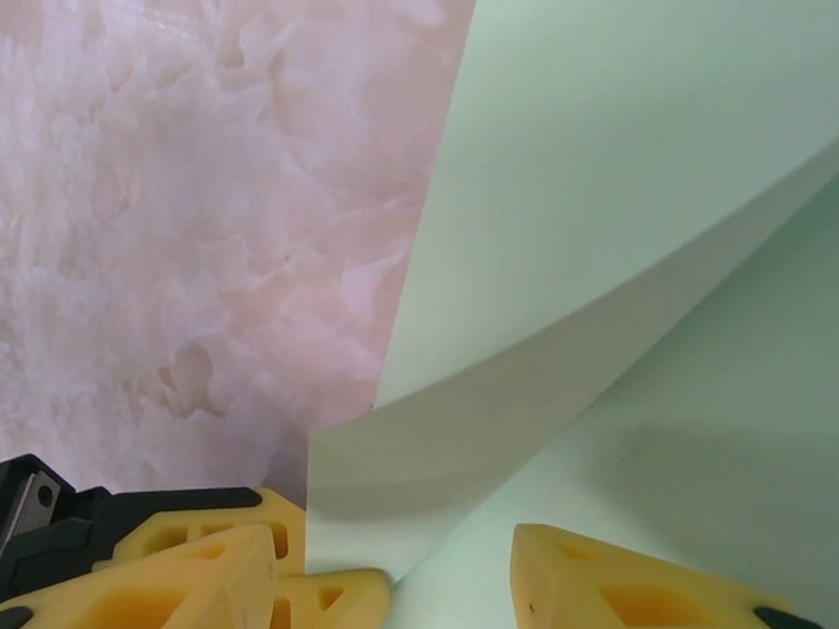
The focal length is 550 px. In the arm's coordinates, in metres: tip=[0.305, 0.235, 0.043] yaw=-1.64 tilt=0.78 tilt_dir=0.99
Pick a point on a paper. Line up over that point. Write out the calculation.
Paper: at (701, 465)
Where the gripper would land: (494, 495)
Gap right in the image ≈ 0.039 m
Gap up in the image ≈ 0.015 m
Image right, in the arm's axes = (cos(yaw), sin(yaw)) = (cos(-1.64), sin(-1.64)) = (-0.069, -0.998)
Image up, in the arm's axes = (-sin(yaw), cos(yaw)) = (0.998, -0.069)
Move = gap right × image right + gap up × image up = 0.039 × (-0.069, -0.998) + 0.015 × (0.998, -0.069) = (0.012, -0.040) m
New position = tip + move = (0.305, 0.235) + (0.012, -0.040) = (0.317, 0.195) m
Distance to move = √(0.012² + (-0.040)²) = 0.042 m
Lined up before moving (within 0.02 m)? 0.042 ≥ 0.02, so no
